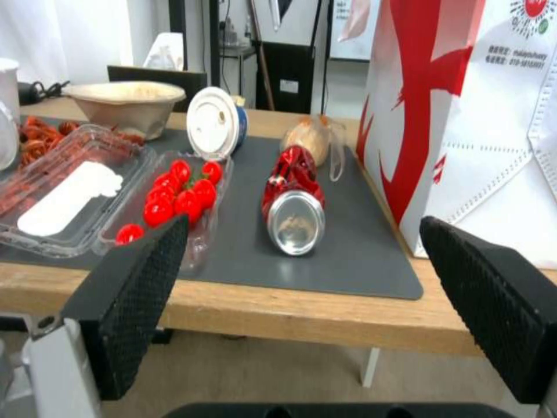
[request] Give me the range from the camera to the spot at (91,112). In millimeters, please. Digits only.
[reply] 483
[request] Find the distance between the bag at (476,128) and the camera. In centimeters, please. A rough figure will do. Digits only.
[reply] 25
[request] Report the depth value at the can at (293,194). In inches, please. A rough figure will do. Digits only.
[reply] 11
